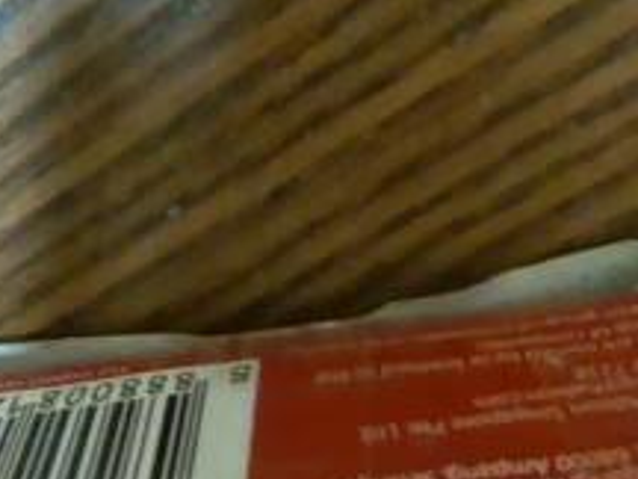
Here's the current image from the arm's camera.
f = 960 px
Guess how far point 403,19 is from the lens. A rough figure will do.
6cm
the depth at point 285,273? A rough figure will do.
7cm
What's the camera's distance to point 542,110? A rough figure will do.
7cm
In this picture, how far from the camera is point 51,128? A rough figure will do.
7cm
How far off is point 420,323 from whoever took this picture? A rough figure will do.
7cm
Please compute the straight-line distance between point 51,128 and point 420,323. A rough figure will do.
3cm
